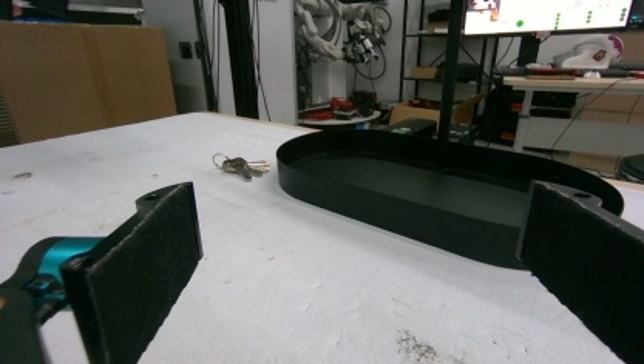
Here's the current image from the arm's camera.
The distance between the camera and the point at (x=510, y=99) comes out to 243 cm.
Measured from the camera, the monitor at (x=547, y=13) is 136 cm away.
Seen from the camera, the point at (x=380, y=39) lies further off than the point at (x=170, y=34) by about 92 cm.
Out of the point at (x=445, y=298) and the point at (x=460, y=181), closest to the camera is the point at (x=445, y=298).
